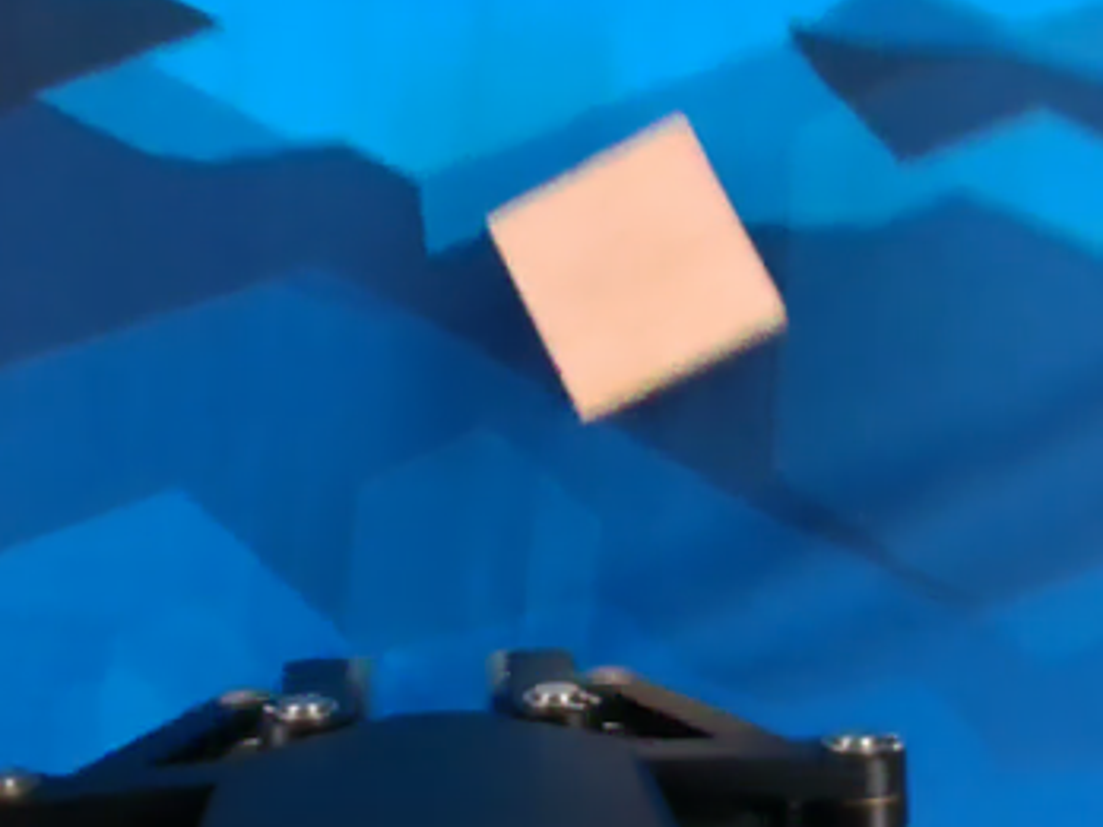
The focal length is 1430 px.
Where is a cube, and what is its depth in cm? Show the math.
Position in the image: (635, 264)
Edges: (583, 164), (689, 376)
Span in pixels = √((689 - 583)² + (376 - 164)²) = 237 px
Real span ≈ 6.4 cm
Distance = focal length × real span / span in pixels = 1430 × 6.4 / 237 = 38.6 cm
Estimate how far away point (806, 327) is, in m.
0.430
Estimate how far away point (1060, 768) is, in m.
0.409
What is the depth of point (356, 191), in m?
0.458
